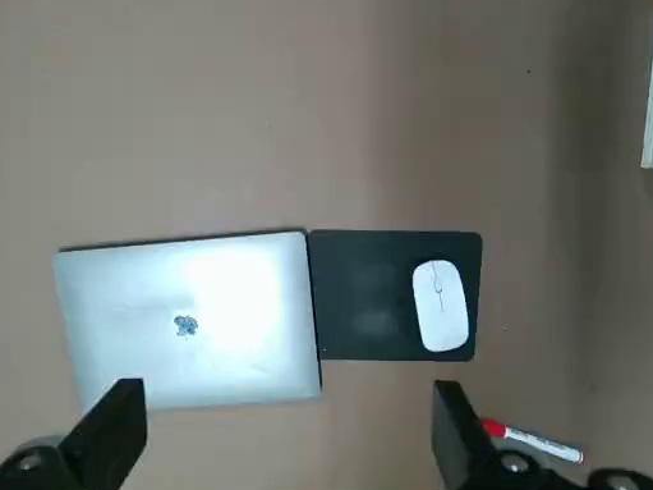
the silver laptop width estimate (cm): 21
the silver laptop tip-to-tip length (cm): 30
